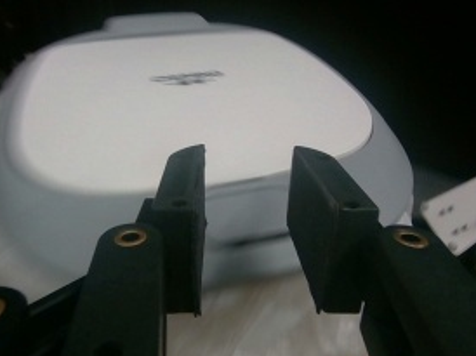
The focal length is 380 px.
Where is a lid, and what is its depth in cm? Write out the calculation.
Pixel: (193, 106)
Edges: (10, 124), (360, 97)
Size in pixels = sqrt((360 - 10)**2 + (124 - 97)**2) = 351 px
Actual size ~ 16.6 cm
Depth = focal length * actual size / size in pixels = 380 * 16.6 / 351 = 18.0 cm
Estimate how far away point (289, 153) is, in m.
0.155
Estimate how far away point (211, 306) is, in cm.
12.4
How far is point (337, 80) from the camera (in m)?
0.202
